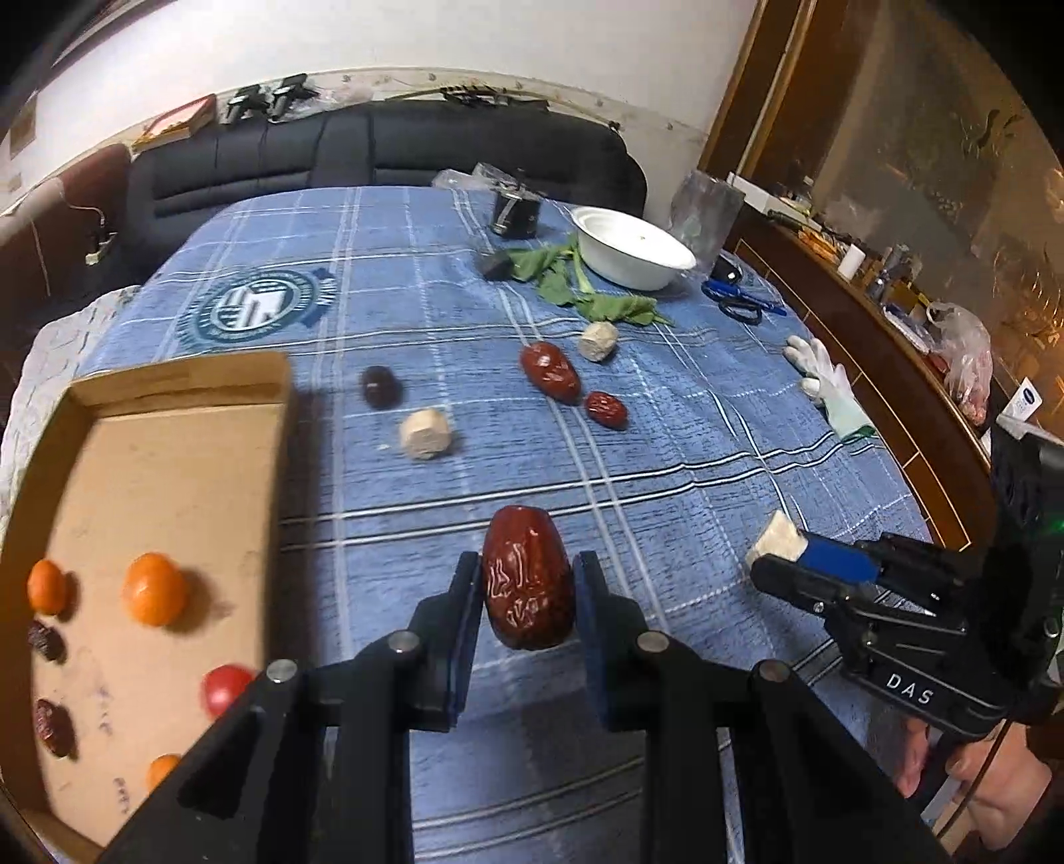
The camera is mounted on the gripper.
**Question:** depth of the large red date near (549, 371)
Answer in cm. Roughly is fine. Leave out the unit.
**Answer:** 26

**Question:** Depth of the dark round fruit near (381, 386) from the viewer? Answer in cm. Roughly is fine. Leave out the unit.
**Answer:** 23

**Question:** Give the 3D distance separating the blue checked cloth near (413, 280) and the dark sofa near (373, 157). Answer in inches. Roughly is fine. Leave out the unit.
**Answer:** 37

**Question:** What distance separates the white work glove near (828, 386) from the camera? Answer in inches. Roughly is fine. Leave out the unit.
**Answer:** 14

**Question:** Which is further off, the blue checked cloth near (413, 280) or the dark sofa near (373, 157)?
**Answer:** dark sofa

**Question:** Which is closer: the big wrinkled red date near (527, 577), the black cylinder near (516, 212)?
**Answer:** big wrinkled red date

